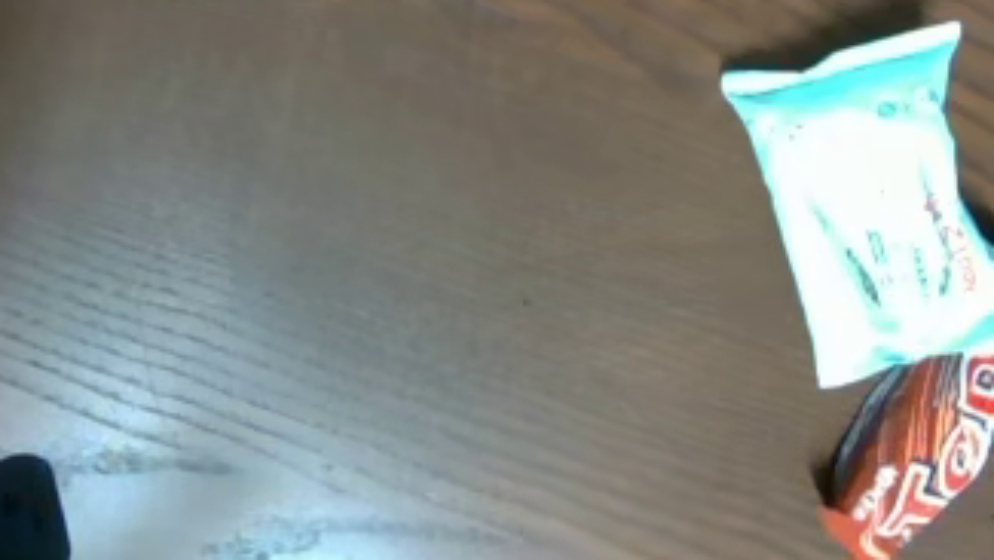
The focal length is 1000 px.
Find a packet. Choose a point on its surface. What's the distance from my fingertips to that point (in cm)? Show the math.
Where the fingertips would meet: at (518, 515), depth ≈ 9.5 cm
Packet: at (906, 286), depth ≈ 37.7 cm
Forward = object depth - fingertip depth = 37.7 - 9.5 = 28.2 cm
Right of the fingertips ≈ 14.5 cm
Down from the fingertips ≈ 1.3 cm
Distance = √(forward² + right² + down²) = √(28.2² + 14.5² + 1.3²) = 31.7 cm
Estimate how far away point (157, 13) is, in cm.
34.7
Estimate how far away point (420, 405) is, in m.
0.374
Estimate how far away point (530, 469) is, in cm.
38.3
